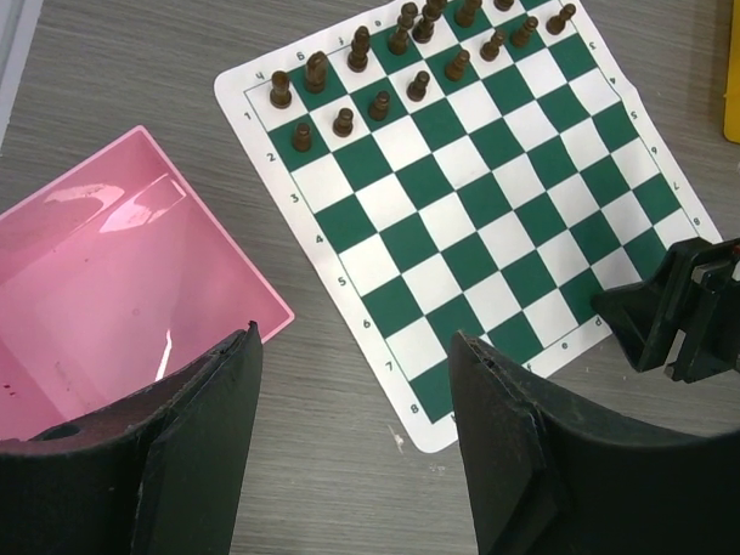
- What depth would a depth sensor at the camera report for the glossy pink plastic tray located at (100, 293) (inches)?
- Somewhere near 13 inches.
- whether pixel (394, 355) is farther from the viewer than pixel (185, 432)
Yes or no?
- yes
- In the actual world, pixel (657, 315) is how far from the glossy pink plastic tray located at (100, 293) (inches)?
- That's roughly 15 inches.
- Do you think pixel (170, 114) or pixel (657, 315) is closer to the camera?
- Pixel (657, 315) is closer.
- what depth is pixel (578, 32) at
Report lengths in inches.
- Its depth is about 17 inches.
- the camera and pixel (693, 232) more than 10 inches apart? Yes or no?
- yes
